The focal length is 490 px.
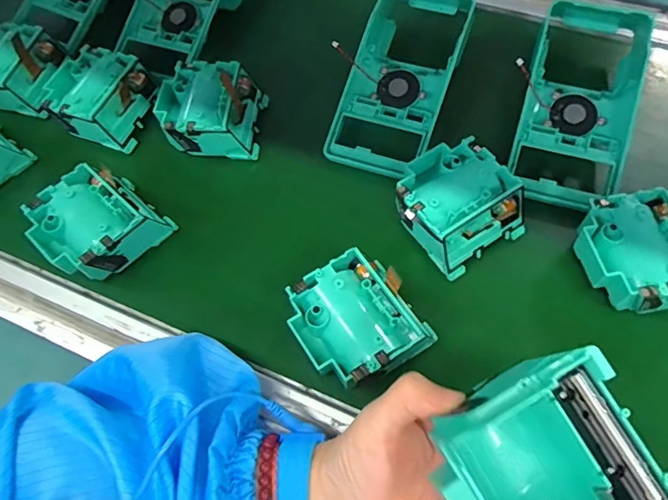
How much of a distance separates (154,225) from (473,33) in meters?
0.33

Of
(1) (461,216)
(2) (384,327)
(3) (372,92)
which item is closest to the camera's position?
(2) (384,327)

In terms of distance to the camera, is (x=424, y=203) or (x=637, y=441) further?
(x=424, y=203)

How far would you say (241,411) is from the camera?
0.27m

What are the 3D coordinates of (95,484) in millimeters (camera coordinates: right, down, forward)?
(-119, 116, 244)

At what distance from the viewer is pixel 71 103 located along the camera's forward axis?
41.2 cm

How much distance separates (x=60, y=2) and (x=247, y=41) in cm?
21.5

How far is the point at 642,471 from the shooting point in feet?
0.62

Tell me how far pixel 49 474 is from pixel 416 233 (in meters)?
0.26

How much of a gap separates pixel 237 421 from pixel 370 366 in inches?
3.14

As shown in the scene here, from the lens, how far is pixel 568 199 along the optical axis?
0.36 meters

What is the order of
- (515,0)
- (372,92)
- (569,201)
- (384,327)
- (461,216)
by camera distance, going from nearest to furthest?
(384,327) → (461,216) → (569,201) → (372,92) → (515,0)

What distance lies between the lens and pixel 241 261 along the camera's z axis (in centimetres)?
37.3

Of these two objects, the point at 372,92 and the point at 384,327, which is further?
the point at 372,92

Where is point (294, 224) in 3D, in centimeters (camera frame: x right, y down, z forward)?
(-3.1, -2.0, 38.7)

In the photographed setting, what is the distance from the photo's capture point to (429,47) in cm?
46.0

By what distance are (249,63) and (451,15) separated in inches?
7.53

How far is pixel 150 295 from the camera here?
36.8cm

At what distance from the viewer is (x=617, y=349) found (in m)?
0.32

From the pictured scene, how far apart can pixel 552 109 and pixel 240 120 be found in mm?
254

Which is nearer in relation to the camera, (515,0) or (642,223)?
(642,223)

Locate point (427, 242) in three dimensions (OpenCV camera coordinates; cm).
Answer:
(6.7, -0.6, 35.6)

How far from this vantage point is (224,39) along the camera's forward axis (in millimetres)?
470
